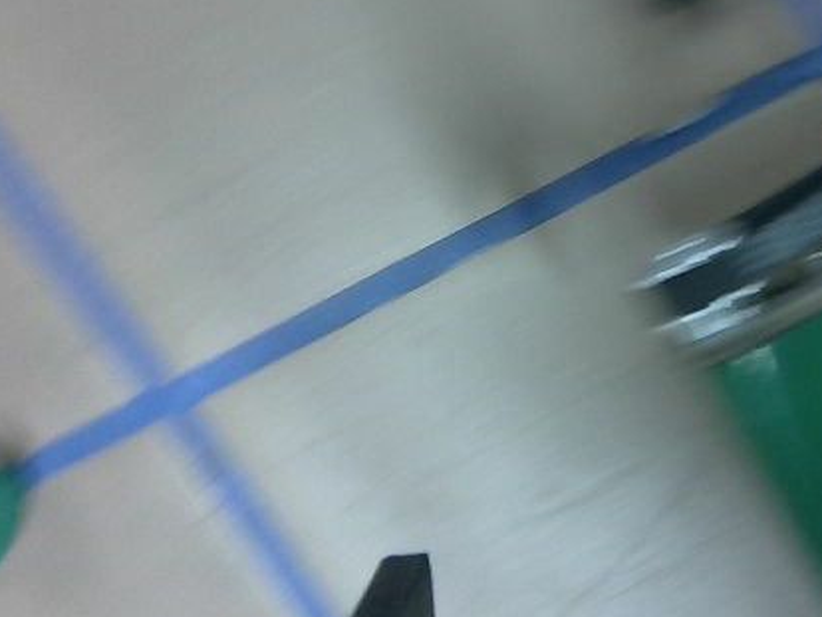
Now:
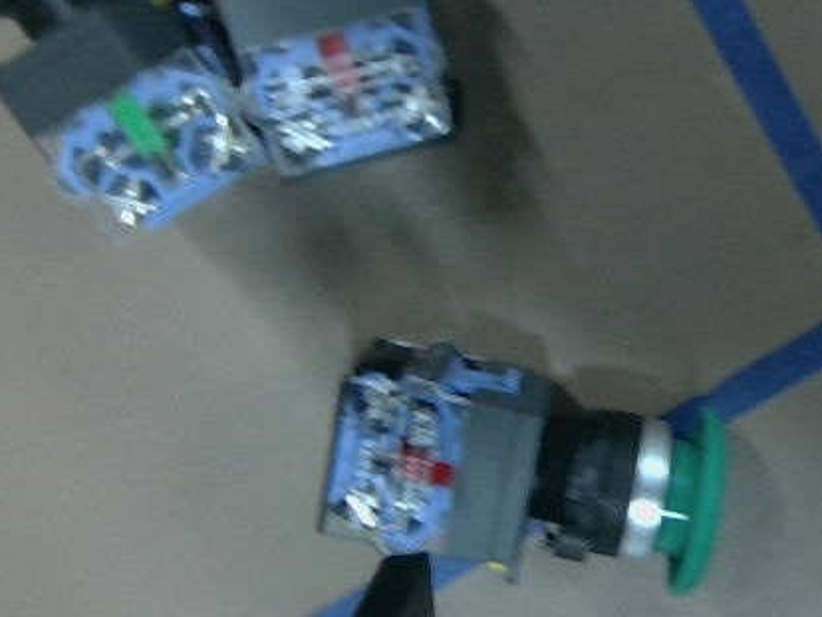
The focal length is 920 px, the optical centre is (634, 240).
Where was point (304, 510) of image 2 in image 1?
out of view
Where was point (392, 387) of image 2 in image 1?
out of view
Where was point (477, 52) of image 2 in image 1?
out of view
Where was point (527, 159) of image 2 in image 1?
out of view
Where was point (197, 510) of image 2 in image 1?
out of view
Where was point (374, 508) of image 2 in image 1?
out of view
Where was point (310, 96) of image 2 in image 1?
out of view
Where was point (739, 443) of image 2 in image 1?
[57, 500]
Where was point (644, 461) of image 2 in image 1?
out of view
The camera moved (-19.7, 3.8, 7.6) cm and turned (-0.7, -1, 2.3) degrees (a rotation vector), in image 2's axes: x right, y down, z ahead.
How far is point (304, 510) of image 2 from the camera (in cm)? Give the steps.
In image 1: out of view, so can't triangulate
Estimated depth ≈ 20.9 cm
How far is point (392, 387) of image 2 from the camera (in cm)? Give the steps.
In image 1: out of view, so can't triangulate
Estimated depth ≈ 17.9 cm
